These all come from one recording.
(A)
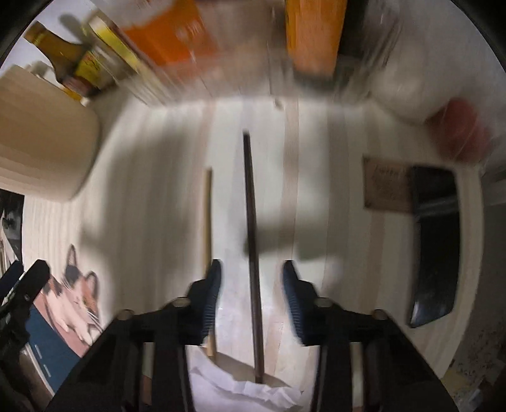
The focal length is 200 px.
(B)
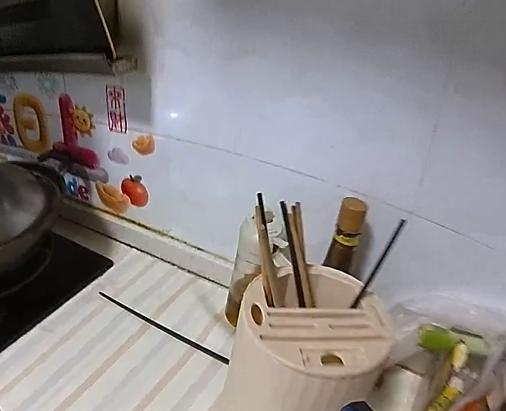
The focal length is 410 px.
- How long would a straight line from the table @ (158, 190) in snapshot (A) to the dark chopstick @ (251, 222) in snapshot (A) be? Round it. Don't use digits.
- Four inches
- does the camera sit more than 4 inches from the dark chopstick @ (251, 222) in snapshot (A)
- Yep
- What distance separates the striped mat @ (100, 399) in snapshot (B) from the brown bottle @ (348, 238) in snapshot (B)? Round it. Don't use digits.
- Fourteen inches
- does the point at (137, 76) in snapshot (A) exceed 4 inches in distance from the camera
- Yep
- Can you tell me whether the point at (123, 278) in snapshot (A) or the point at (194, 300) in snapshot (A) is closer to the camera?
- The point at (194, 300) in snapshot (A)
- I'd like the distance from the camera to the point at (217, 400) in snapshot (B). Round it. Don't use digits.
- Seventeen inches
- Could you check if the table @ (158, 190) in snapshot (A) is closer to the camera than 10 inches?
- Yep
